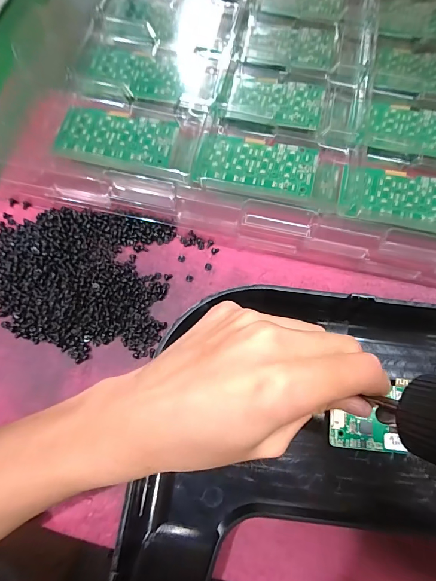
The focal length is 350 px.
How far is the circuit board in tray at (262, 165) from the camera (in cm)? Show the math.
Edge pixels: (198, 153), (314, 174)
Actual size ≈ 9.5 cm
Apparent size = sqrt((314 - 198)^2 + (174 - 153)^2) = 118 px
Depth = focal length * actual size / apparent size = 350 * 9.5 / 118 = 28.2 cm
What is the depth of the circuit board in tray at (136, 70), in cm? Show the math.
Edge pixels: (78, 68), (179, 96)
Actual size ≈ 9.1 cm
Apparent size = sqrt((179 - 78)^2 + (96 - 68)^2) = 105 px
Depth = focal length * actual size / apparent size = 350 * 9.1 / 105 = 30.3 cm
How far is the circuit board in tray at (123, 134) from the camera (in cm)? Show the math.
Edge pixels: (60, 127), (172, 146)
Actual size ≈ 9.2 cm
Apparent size = sqrt((172 - 60)^2 + (146 - 127)^2) = 114 px
Depth = focal length * actual size / apparent size = 350 * 9.2 / 114 = 28.2 cm
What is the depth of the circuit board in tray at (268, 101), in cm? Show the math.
Edge pixels: (231, 96), (320, 108)
Actual size ≈ 7.7 cm
Apparent size = sqrt((320 - 231)^2 + (108 - 96)^2) = 90 px
Depth = focal length * actual size / apparent size = 350 * 7.7 / 90 = 29.9 cm
